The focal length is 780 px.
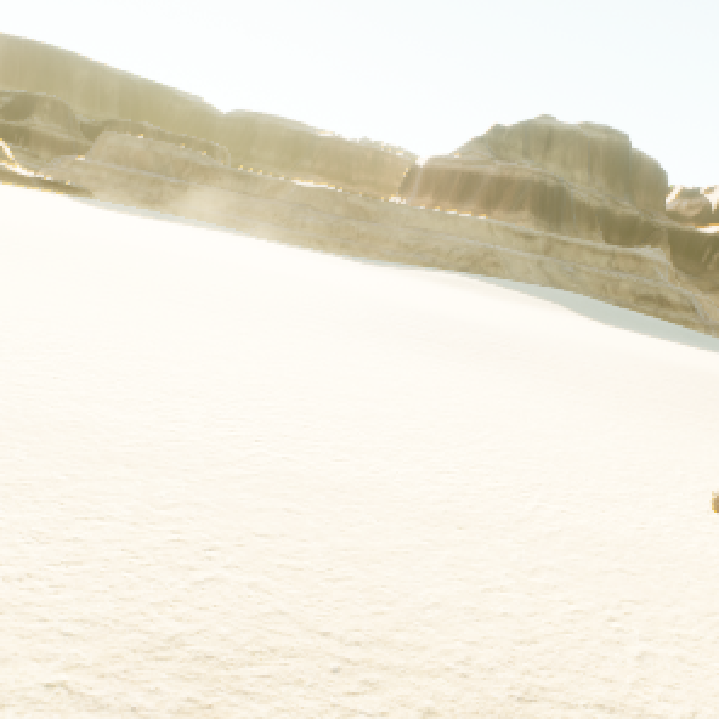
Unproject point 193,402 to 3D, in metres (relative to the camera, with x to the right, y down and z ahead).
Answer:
(-2.50, 0.68, 11.80)

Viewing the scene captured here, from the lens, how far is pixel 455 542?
26.6 ft

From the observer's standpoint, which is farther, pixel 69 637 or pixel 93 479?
pixel 93 479

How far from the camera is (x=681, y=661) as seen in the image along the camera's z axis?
20.9 ft

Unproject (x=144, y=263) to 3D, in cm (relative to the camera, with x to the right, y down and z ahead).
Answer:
(-896, -388, 3327)

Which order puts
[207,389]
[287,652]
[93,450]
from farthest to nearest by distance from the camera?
[207,389], [93,450], [287,652]

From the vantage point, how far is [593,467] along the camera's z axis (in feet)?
42.5

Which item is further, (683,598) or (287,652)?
(683,598)

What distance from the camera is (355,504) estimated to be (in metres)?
8.70

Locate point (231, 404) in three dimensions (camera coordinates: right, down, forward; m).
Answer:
(-1.97, 0.74, 12.14)

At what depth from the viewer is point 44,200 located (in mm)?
79296

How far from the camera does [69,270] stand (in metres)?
25.1

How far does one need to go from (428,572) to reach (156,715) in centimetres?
336

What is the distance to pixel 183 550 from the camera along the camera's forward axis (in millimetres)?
6634

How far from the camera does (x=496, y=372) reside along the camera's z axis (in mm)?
22385

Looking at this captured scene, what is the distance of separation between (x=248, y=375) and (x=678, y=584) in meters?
8.76

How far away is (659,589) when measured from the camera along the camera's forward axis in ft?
26.1

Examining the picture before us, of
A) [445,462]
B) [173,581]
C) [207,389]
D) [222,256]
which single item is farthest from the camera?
[222,256]

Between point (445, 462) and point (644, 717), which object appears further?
point (445, 462)

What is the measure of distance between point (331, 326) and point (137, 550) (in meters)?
18.8

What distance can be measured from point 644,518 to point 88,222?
5251 cm

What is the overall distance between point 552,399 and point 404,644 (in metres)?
14.6

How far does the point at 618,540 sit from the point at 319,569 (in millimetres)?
4355
